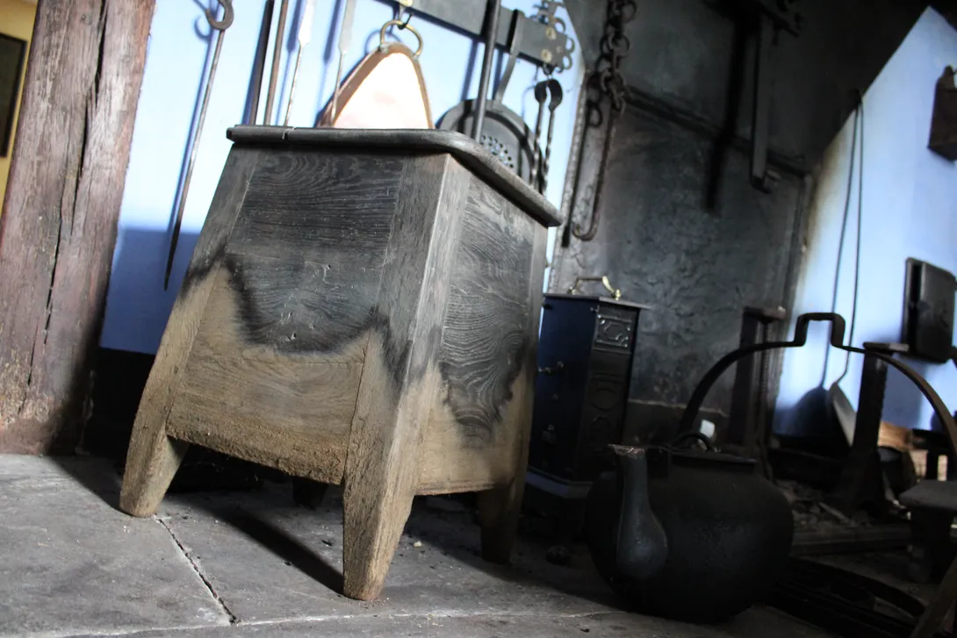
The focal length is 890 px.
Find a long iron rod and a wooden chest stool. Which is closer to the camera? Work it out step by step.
Long iron rod: at (194, 149), depth ≈ 124.0 cm
Wooden chest stool: at (358, 329), depth ≈ 88.8 cm
Comparison: 88.8 < 124.0
Closer: wooden chest stool
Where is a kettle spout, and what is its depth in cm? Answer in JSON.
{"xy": [637, 519], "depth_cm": 93.7}
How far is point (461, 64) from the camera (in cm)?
151.3
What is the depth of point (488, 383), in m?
1.00
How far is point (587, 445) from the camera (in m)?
1.37
